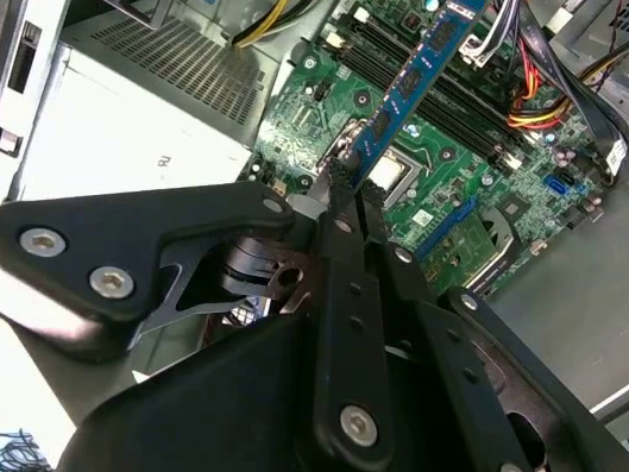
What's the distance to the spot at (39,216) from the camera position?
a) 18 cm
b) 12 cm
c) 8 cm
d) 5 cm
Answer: c
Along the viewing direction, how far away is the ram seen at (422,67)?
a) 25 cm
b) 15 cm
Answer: b
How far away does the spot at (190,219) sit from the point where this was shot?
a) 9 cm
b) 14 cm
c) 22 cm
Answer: a
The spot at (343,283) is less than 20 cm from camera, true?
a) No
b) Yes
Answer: b
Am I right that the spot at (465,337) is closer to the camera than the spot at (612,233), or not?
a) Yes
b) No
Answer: a
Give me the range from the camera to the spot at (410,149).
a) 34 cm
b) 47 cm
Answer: a
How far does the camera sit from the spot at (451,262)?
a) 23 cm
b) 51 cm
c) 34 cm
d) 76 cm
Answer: c
